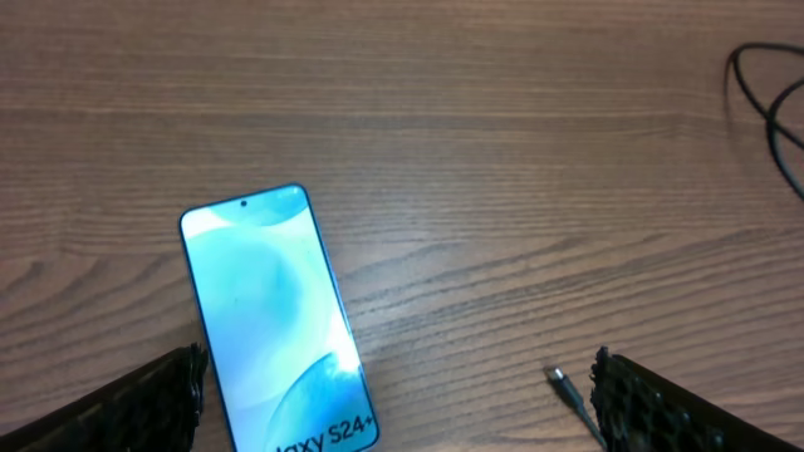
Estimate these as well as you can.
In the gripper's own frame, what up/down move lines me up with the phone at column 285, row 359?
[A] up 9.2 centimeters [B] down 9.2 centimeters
B
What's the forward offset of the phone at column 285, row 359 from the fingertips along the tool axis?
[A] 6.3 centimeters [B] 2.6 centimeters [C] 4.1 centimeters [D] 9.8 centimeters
D
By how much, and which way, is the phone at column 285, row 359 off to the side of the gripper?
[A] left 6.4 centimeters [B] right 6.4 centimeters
A
